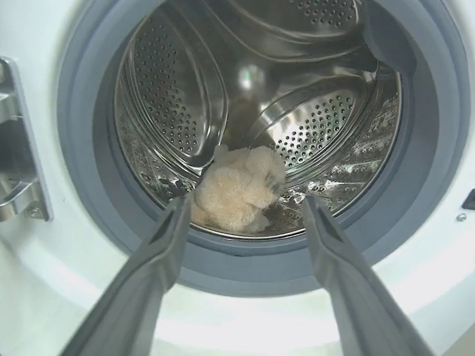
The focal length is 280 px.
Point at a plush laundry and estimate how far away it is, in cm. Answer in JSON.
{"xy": [240, 188], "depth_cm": 42.3}
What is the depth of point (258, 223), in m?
0.44
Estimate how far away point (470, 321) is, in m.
0.34
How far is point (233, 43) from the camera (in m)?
0.52
